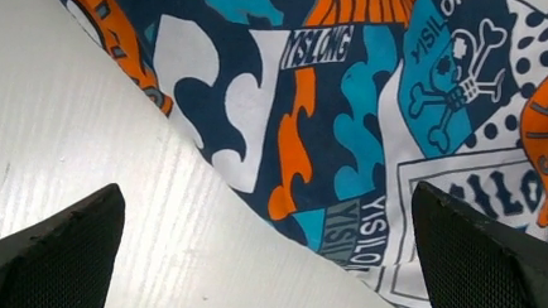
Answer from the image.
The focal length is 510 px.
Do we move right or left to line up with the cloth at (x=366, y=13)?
right
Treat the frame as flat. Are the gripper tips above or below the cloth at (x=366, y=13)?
below
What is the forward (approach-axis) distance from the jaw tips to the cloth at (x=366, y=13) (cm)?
13.2 cm
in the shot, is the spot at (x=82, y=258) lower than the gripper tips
yes
